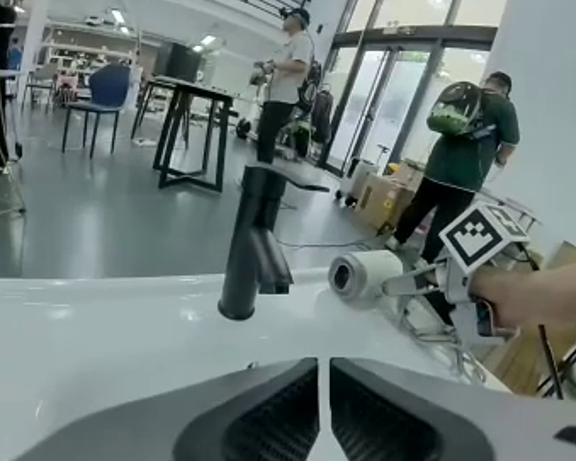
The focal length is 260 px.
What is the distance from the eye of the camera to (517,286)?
0.21m

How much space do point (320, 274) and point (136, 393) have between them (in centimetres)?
29.8

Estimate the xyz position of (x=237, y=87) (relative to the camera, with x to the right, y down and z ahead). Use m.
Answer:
(-0.347, -0.932, 1.565)

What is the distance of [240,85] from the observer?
157.1 centimetres

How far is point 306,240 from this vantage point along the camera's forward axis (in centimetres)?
161.9

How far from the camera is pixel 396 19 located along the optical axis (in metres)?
3.04

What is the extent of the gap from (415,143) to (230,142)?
113.26 inches

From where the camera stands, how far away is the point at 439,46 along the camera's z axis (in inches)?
97.82

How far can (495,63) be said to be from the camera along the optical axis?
5.811 ft

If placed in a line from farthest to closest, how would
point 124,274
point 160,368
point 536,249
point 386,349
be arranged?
point 536,249
point 124,274
point 386,349
point 160,368

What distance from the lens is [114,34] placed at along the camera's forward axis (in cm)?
414.9

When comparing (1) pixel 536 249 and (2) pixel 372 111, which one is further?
(2) pixel 372 111

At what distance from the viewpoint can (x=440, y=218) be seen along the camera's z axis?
5.122 ft

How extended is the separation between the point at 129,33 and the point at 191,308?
21.820 ft

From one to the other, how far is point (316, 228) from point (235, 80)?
45.35 inches

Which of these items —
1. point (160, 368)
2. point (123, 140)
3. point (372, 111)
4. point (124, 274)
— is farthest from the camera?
point (372, 111)

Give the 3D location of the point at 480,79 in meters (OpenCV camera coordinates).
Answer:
(2.118, -1.748, 2.190)

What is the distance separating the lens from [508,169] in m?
1.75

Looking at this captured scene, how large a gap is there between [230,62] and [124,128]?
7.747ft

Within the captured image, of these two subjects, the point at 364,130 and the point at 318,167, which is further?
the point at 318,167

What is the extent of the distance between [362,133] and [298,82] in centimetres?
207.2

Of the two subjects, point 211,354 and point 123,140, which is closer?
point 211,354

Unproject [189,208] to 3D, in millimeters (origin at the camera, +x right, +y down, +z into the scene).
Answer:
(-603, -135, 1541)
